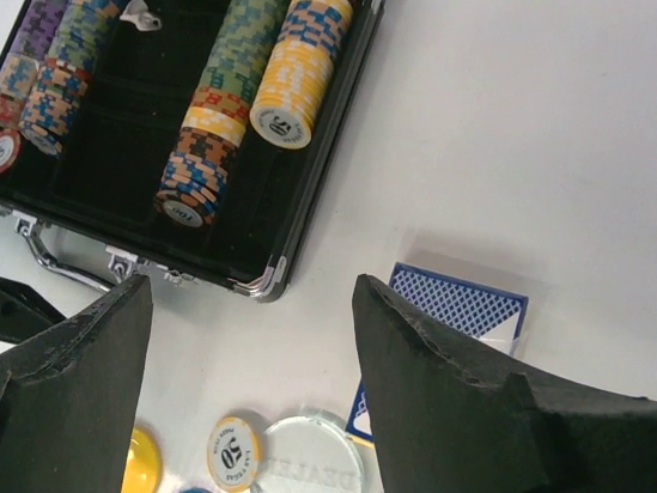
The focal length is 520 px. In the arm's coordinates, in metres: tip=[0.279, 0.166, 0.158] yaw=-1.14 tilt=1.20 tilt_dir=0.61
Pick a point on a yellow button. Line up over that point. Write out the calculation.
Yellow button: pixel (143, 473)
Going straight down, the gripper lands at: (368, 322)
Gap right in the image ≈ -0.141 m
Gap up in the image ≈ -0.087 m
Image right, in the arm's axes = (cos(yaw), sin(yaw)) = (cos(-1.14), sin(-1.14)) = (0.418, -0.909)
Image up, in the arm's axes = (-sin(yaw), cos(yaw)) = (0.909, 0.418)
Move = gap right * image right + gap up * image up = -0.141 * (0.418, -0.909) + (-0.087) * (0.909, 0.418) = (-0.138, 0.092) m
Goal = tip + move = (0.279, 0.166) + (-0.138, 0.092) = (0.141, 0.258) m
Length of the move = sqrt((-0.138)^2 + 0.092^2) = 0.166 m
Lined up before moving (within 0.02 m)? 0.166 >= 0.02, so no
